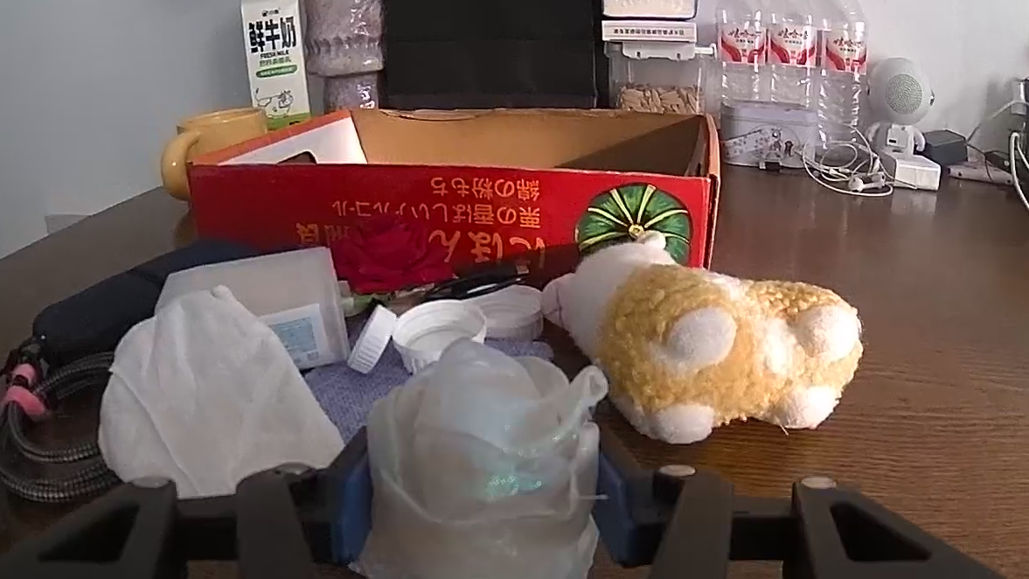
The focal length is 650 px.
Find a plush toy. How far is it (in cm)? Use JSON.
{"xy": [729, 357], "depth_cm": 20.2}
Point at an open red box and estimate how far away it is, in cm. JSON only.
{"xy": [449, 204], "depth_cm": 34.3}
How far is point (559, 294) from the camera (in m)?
0.288
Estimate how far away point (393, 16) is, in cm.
73.2
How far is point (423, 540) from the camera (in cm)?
11.4
